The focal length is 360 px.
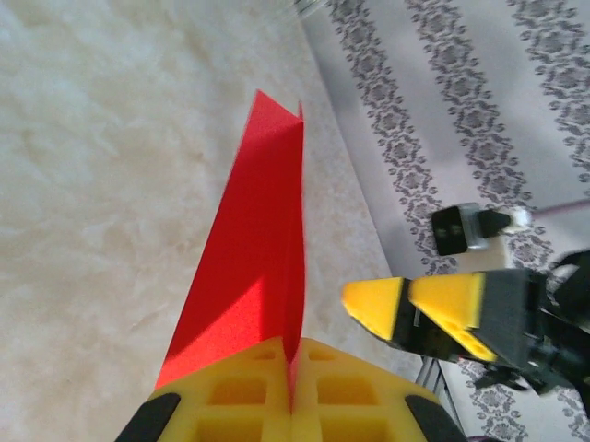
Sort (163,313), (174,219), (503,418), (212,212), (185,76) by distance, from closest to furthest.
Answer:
(163,313), (174,219), (212,212), (185,76), (503,418)

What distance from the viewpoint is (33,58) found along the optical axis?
0.221m

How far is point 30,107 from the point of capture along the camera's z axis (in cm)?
21.1

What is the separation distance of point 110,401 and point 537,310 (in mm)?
257

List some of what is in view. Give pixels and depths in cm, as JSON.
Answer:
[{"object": "red paper", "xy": [259, 258], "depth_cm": 10.4}]

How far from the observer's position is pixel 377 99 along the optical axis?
68.8cm

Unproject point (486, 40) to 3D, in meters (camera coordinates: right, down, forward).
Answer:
(0.324, -0.303, 0.589)

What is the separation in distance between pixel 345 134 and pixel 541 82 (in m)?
0.329

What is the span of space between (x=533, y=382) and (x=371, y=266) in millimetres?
291

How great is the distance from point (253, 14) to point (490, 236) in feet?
1.408

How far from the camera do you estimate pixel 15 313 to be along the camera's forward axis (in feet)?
0.569

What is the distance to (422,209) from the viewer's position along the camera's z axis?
0.666 meters

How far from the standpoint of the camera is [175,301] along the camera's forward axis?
251 mm

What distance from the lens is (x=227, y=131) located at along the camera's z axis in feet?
1.199

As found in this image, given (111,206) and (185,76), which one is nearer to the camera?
(111,206)

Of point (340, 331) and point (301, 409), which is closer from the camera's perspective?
point (301, 409)

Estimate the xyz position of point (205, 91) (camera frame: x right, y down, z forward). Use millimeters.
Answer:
(-82, -130, 355)

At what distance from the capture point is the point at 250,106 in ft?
1.371
